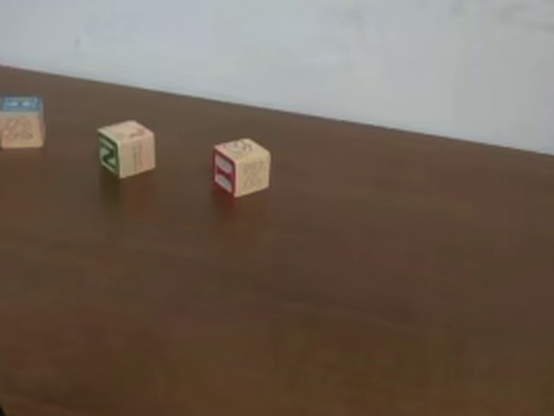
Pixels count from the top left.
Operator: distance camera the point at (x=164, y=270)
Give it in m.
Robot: About 0.42 m
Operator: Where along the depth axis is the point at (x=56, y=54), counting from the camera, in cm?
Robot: About 68 cm
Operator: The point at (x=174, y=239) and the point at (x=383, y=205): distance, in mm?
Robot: About 159 mm
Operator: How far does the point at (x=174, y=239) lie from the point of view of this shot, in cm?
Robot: About 45 cm
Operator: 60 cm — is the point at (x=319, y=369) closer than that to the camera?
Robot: Yep
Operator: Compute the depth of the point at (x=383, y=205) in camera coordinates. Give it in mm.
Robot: About 504 mm
